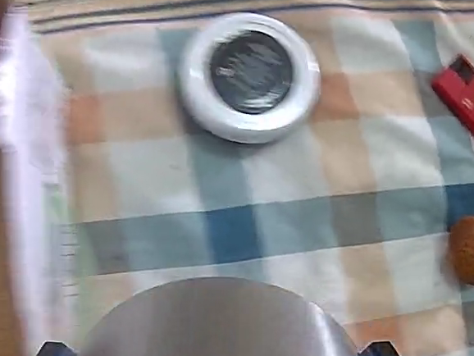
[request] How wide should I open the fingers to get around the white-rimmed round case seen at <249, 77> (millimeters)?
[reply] 80
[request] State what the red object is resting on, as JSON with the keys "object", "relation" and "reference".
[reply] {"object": "red object", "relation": "on", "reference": "checked cloth"}
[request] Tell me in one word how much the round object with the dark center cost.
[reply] Unknown
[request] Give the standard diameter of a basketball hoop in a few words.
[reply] 18 inches (about 46 cm)
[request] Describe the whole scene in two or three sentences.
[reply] A checked cloth in orange, beige, white and blue-green covers the surface. On it are a round white-rimmed object with a dark center, a red object at the right and part of a rounded orange-brown item at the right edge. A smooth, rounded metallic-looking shape fills the bottom of the view, and something pale runs along the left edge.
